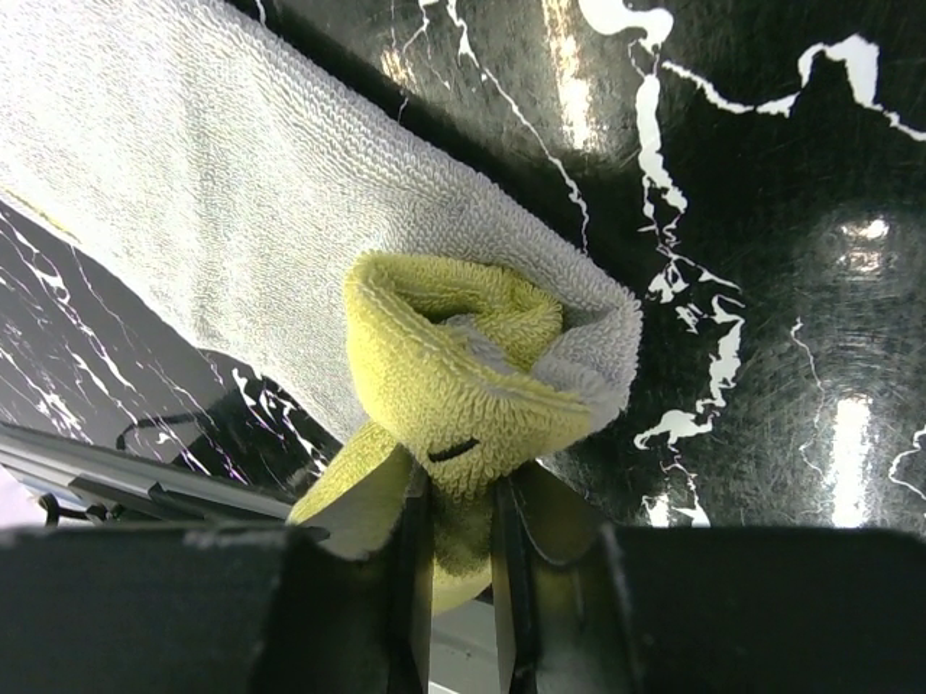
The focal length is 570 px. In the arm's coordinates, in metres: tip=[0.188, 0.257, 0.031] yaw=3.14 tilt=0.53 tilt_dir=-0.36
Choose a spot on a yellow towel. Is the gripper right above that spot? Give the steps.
Yellow towel: pixel (449, 336)
Where the gripper would land: (499, 377)
Offset right in the image ≈ 0.004 m
Offset up in the image ≈ 0.040 m
Image right, in the arm's axes = (cos(yaw), sin(yaw)) = (cos(3.14), sin(3.14)) = (-1.000, 0.002)
Image up, in the arm's axes = (-sin(yaw), cos(yaw)) = (-0.002, -1.000)
Move = offset right * image right + offset up * image up = 0.004 * (-1.000, 0.002) + 0.040 * (-0.002, -1.000) = (-0.004, -0.040) m
Target = tip + move = (0.188, 0.257) + (-0.004, -0.040) = (0.184, 0.217) m
Distance to move = sqrt((-0.004)^2 + (-0.040)^2) = 0.040 m
Lined up (within 0.02 m)? 0.040 >= 0.02, so no
